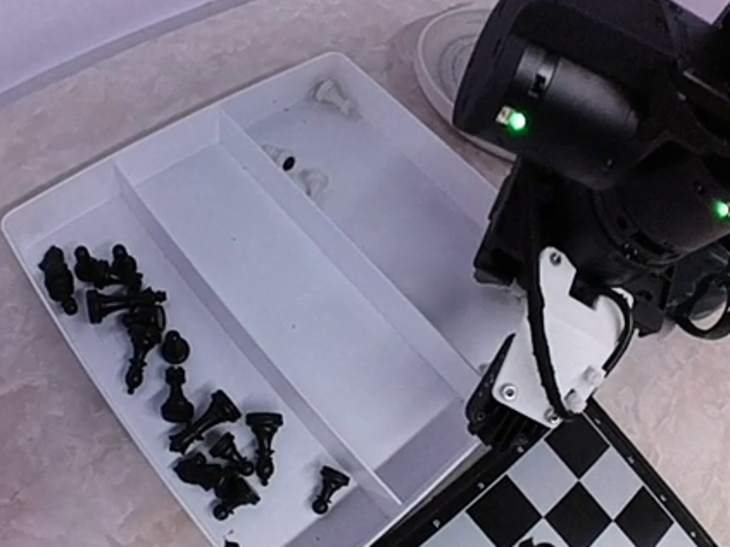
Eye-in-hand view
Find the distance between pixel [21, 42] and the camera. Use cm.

40.8 centimetres.

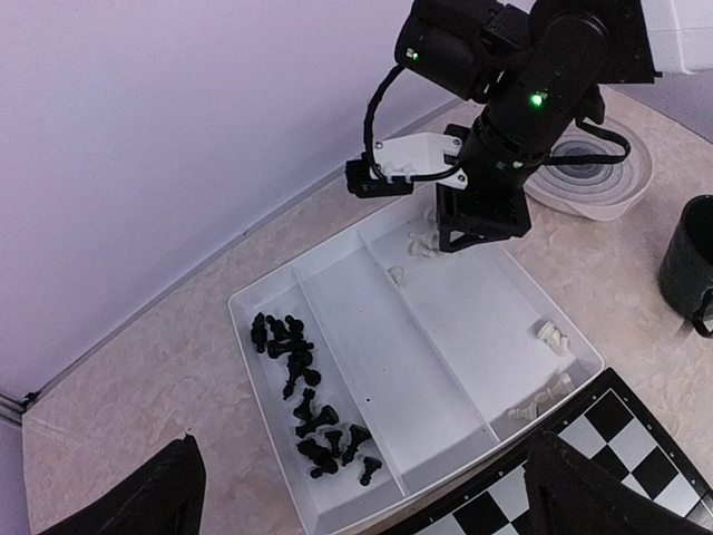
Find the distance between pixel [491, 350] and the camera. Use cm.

32.9 centimetres.

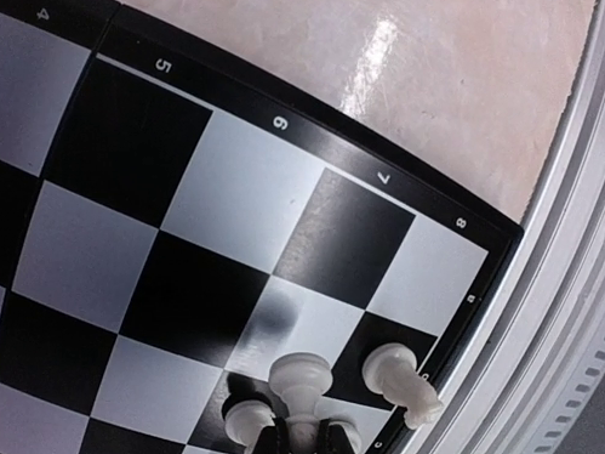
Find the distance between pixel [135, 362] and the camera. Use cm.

10.8 centimetres.

